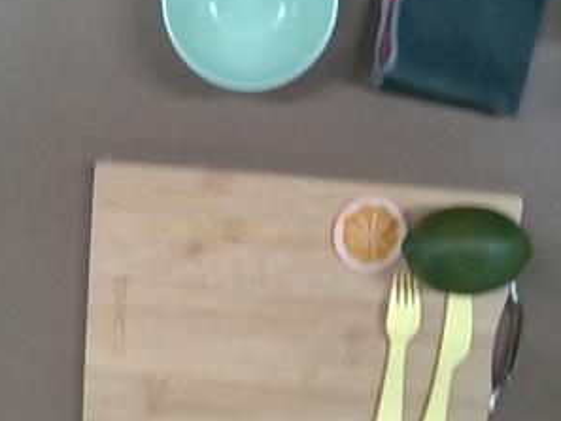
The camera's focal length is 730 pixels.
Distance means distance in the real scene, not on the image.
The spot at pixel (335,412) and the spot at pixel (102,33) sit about 351 mm from each other.
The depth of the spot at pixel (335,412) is 597 mm.
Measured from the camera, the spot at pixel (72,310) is 579 mm away.
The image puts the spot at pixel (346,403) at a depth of 596 mm.
